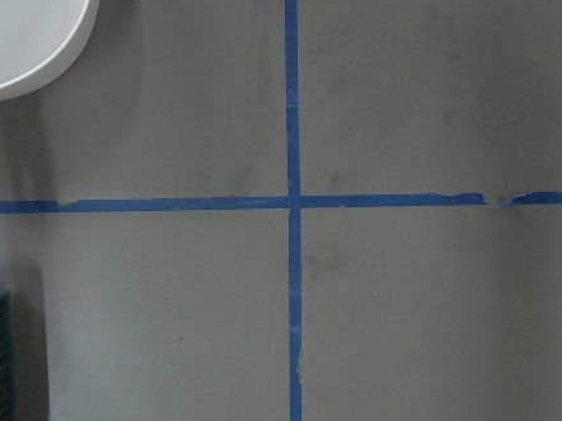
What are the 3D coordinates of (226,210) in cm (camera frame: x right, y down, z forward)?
(-4.4, 0.0, 47.7)

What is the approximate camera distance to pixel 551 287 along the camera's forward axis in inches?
19.40

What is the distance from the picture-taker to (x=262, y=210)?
1.569 ft

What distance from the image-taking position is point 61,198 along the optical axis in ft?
1.540

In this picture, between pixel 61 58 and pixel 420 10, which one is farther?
pixel 420 10

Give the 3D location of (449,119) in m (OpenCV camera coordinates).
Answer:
(0.134, -0.073, 0.486)

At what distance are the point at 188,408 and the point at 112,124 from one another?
238 mm

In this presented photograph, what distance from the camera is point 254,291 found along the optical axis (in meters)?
0.479

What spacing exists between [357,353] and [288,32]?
26.4cm

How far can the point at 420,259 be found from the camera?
1.595ft

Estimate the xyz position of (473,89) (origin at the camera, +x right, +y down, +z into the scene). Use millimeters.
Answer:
(154, -97, 486)

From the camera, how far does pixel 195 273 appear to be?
1.562 feet

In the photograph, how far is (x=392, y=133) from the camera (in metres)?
0.483

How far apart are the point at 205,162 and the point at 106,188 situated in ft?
0.269

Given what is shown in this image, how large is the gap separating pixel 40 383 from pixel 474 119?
410 mm

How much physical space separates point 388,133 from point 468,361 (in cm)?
19.7

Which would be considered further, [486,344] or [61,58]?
[486,344]

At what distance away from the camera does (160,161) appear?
1.552 ft

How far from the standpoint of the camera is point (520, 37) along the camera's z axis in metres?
0.488

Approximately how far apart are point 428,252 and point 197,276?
187 mm
